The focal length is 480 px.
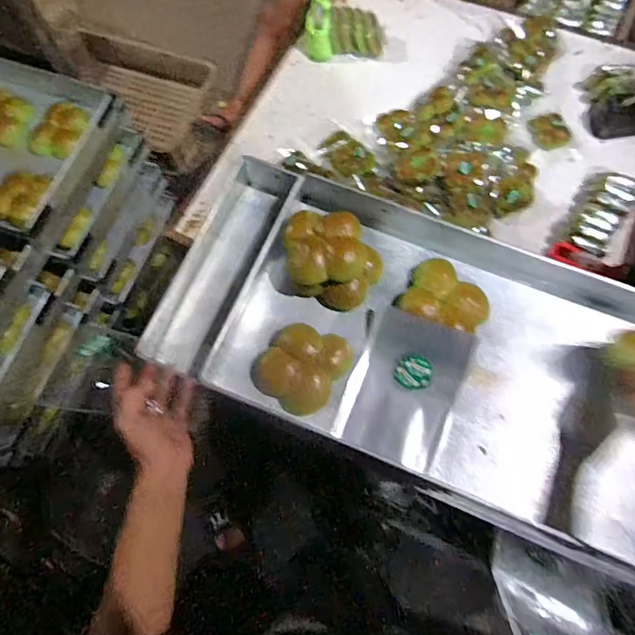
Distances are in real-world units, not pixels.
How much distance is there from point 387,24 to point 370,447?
1.51 metres

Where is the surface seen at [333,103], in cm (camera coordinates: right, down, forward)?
(5.3, -69.0, 153.8)

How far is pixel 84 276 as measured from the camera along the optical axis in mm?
1155

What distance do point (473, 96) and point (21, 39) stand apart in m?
1.20

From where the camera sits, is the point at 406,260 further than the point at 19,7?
No

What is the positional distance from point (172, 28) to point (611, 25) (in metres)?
1.77

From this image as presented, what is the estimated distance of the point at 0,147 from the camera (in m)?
1.00

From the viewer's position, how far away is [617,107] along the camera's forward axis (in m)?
1.44

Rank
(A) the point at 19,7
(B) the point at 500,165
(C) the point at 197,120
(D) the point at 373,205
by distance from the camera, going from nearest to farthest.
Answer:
1. (D) the point at 373,205
2. (A) the point at 19,7
3. (B) the point at 500,165
4. (C) the point at 197,120

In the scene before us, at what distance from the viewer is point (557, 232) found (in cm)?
130.6

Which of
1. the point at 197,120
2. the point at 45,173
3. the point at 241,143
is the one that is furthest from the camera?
the point at 197,120

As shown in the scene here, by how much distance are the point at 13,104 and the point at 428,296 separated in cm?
99.2

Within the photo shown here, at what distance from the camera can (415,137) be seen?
1.36 meters

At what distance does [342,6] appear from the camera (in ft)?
5.32

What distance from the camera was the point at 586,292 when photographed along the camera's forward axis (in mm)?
685

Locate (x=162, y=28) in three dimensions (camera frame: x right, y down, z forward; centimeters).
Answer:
(-68.5, -127.5, 210.3)

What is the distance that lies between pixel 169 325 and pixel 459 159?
0.95 metres

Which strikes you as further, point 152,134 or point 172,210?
point 152,134

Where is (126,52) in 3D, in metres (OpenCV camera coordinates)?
(-0.763, -1.060, 1.903)

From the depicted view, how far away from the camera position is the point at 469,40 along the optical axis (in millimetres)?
1527

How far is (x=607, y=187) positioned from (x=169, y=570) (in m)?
1.39

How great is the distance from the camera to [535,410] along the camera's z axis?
2.146 ft

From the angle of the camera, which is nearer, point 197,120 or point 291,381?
point 291,381
